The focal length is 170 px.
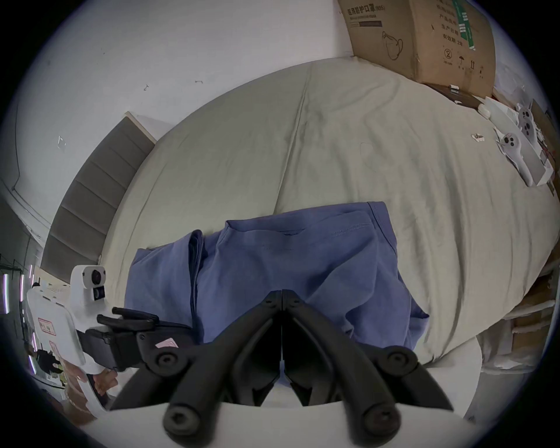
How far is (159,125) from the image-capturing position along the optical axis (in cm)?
87.5

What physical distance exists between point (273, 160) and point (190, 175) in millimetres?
226

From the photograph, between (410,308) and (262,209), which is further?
(262,209)

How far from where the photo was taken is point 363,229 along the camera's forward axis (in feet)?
0.487

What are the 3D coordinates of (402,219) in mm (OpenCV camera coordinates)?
(131, -5, 146)

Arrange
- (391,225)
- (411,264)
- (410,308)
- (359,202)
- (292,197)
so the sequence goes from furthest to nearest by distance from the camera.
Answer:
1. (292,197)
2. (359,202)
3. (391,225)
4. (411,264)
5. (410,308)

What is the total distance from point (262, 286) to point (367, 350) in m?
0.116

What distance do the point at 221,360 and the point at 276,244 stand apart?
0.434 ft

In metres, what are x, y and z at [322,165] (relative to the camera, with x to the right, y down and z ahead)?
(0.059, -0.081, 0.217)

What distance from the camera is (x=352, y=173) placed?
193 mm

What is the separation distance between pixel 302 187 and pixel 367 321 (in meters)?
0.170

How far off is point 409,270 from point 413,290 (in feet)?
0.067

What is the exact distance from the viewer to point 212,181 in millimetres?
295

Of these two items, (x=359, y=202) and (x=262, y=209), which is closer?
(x=359, y=202)

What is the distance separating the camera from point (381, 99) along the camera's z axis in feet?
0.833

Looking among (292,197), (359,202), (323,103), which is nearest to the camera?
(359,202)

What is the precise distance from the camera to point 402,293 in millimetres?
113

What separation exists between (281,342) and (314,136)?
0.283m

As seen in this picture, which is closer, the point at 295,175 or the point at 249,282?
the point at 249,282

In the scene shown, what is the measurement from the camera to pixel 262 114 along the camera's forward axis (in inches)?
14.51

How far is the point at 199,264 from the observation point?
20.2 centimetres

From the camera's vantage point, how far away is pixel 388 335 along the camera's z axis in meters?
0.103

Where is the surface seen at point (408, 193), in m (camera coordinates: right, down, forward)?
(0.151, -0.037, 0.155)
